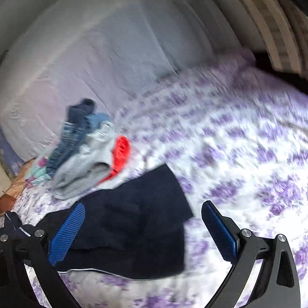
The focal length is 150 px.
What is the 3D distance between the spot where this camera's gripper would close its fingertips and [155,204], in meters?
0.079

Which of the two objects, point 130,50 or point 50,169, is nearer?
point 50,169

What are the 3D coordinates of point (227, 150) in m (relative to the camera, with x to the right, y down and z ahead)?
(0.138, -0.008, 0.251)

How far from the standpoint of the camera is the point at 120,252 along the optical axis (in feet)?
0.506

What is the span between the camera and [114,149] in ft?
1.246

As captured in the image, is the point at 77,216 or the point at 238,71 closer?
the point at 77,216

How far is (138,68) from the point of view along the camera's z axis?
644mm

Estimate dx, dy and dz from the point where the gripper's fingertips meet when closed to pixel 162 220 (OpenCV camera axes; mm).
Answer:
(20, 42, 48)

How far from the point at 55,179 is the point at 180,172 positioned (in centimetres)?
33.0

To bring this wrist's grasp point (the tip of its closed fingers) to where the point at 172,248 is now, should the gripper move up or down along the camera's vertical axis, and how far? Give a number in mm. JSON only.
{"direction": "down", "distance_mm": 62}

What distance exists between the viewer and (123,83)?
2.313ft

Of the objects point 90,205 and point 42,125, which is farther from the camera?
point 42,125

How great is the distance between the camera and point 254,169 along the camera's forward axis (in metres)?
0.185

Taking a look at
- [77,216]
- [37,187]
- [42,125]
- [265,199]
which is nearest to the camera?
[77,216]

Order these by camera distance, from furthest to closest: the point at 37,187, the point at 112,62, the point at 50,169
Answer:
the point at 112,62, the point at 37,187, the point at 50,169

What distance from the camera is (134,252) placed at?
150 mm

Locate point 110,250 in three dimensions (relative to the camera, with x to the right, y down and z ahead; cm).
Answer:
(-5.8, 13.2, 16.1)

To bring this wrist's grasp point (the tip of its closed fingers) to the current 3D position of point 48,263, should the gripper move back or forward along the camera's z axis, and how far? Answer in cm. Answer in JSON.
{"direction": "back", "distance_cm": 9.0}

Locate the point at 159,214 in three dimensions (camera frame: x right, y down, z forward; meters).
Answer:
(0.008, 0.080, 0.184)

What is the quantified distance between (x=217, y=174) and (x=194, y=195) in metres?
0.050

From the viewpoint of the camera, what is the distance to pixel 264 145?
0.212 m

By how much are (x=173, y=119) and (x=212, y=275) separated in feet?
1.503

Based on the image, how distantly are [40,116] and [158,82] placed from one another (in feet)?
2.782

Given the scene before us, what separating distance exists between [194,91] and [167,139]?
1.043ft

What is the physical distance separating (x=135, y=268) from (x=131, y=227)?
63 millimetres

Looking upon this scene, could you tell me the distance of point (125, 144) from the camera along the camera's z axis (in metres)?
0.436

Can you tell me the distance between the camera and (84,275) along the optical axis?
0.445 ft
